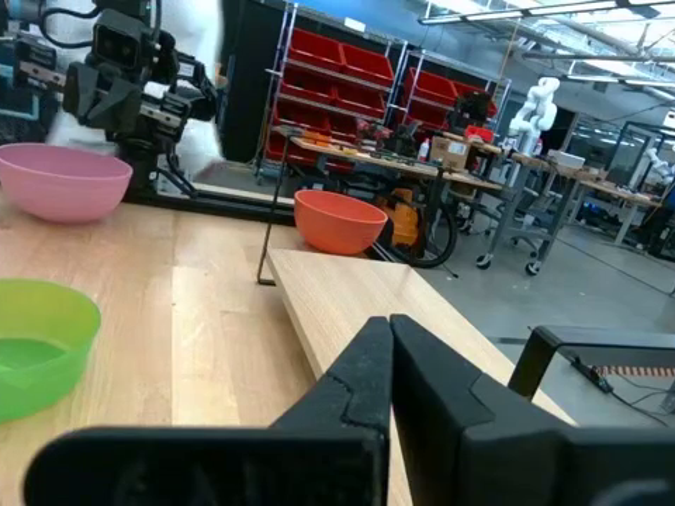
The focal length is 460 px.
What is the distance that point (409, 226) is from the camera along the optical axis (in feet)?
11.25

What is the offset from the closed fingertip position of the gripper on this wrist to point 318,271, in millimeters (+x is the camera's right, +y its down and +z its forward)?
(-33, 2, 397)

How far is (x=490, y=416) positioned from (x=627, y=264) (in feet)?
18.84

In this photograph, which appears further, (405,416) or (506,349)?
(506,349)

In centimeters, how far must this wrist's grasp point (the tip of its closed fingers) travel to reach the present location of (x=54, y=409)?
28.5

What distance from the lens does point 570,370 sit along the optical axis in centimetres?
236.9

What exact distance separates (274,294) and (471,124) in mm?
3703

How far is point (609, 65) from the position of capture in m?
4.79

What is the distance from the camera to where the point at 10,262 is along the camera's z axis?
1.479 feet

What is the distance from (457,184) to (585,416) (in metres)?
2.07

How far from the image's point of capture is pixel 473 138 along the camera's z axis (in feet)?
12.43

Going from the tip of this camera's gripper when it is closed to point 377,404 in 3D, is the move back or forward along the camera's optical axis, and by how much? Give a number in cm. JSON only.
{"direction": "back", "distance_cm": 4.5}

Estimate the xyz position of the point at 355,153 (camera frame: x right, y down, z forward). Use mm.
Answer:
(114, -643, 2956)

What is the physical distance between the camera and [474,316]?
2710mm

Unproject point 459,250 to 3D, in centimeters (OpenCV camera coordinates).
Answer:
(104.7, -1.8, 391.0)

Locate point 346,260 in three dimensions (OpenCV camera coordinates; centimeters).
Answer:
(1.1, 1.0, 56.5)

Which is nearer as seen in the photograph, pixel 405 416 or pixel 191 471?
pixel 191 471

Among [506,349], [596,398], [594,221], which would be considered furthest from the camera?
[594,221]

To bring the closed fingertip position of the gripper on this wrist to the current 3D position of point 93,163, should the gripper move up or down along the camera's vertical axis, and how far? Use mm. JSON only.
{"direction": "up", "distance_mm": 138}

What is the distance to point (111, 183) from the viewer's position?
1.775 ft

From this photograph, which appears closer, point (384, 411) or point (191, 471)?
point (191, 471)

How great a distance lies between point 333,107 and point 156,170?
2.93m

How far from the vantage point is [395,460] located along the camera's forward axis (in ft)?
0.89

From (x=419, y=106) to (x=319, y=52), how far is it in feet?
2.96

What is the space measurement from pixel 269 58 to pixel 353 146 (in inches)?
50.12

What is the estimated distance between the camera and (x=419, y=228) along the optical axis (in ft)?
11.35

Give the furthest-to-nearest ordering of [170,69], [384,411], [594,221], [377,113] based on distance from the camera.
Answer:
[594,221] → [377,113] → [170,69] → [384,411]
